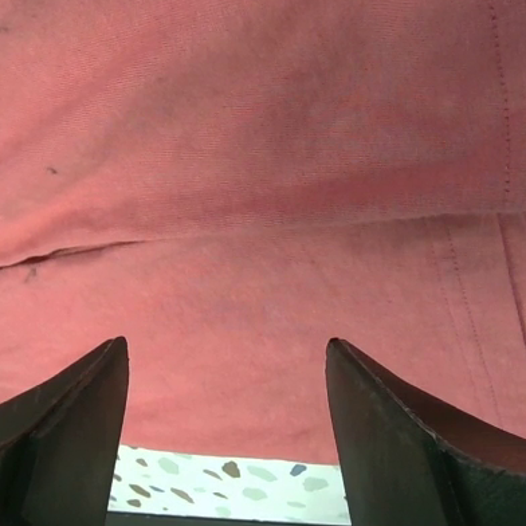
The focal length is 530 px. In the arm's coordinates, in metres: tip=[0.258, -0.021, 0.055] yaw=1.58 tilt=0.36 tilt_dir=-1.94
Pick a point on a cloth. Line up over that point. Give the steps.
Cloth: pixel (224, 163)
Going straight down, the gripper lands at: (273, 247)
Gap right in the image ≈ -0.018 m
Gap up in the image ≈ 0.031 m
Image right, in the arm's axes = (cos(yaw), sin(yaw)) = (cos(1.58), sin(1.58)) = (-0.009, 1.000)
Image up, in the arm's axes = (-sin(yaw), cos(yaw)) = (-1.000, -0.009)
Move = gap right × image right + gap up × image up = -0.018 × (-0.009, 1.000) + 0.031 × (-1.000, -0.009) = (-0.031, -0.018) m
Goal = tip + move = (0.258, -0.021) + (-0.031, -0.018) = (0.227, -0.039) m
Distance to move = √((-0.031)² + (-0.018)²) = 0.036 m
Lined up before moving (within 0.02 m)? 0.036 ≥ 0.02, so no
